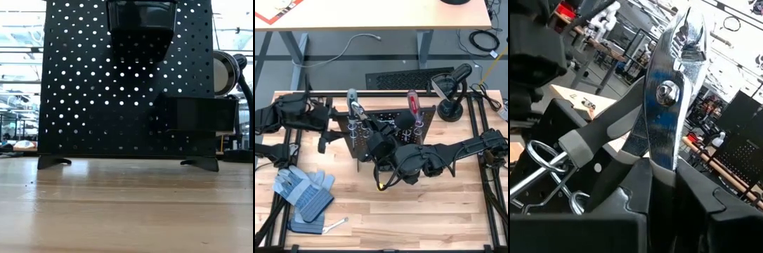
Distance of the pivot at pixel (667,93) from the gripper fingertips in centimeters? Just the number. 3.6
